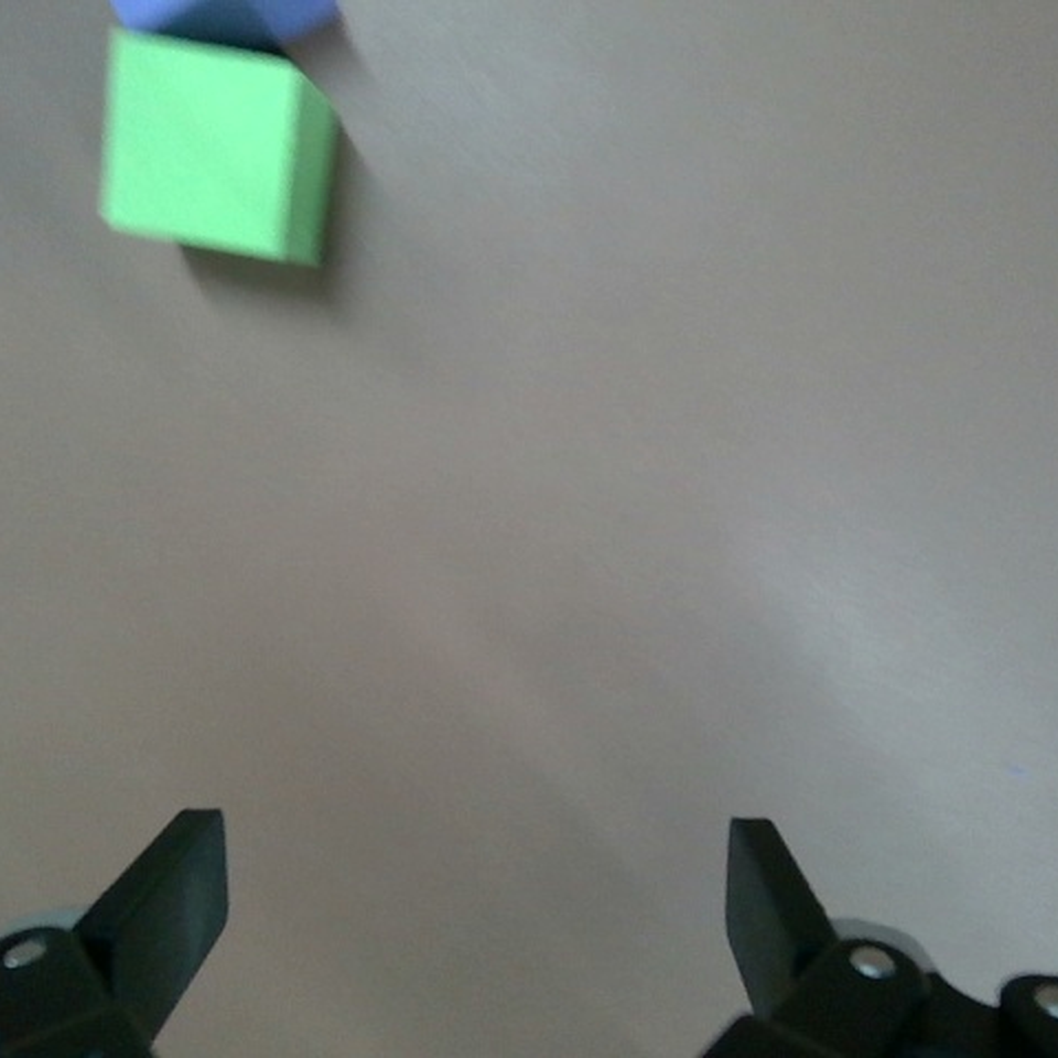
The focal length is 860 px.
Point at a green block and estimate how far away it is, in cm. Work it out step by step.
Location: (219, 133)
Endpoints: (200, 245), (231, 49)
Apparent size = √((231 − 200)² + (245 − 49)²) = 198 px
Real size ≈ 6.3 cm
Distance from the camera = focal length × real size / apparent size = 860 × 6.3 / 198 = 27.4 cm
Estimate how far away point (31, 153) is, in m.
0.34
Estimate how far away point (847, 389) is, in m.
0.35
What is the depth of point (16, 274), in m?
0.35
